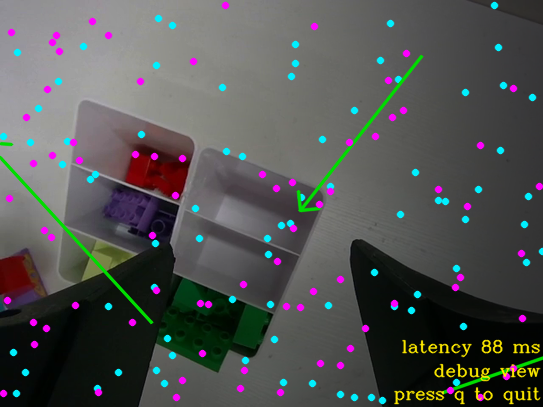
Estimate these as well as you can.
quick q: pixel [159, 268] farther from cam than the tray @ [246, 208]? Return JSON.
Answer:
{"answer": false}
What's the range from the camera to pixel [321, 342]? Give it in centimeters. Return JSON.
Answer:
{"answer_cm": 34.8}
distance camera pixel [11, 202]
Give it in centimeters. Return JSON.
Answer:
{"answer_cm": 36.7}
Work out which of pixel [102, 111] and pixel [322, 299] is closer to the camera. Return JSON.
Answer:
{"answer": "pixel [102, 111]"}
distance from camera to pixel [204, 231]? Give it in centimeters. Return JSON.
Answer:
{"answer_cm": 33.6}
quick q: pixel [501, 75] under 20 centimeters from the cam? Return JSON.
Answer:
{"answer": false}
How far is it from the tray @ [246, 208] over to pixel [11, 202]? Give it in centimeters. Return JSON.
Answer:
{"answer_cm": 26.2}
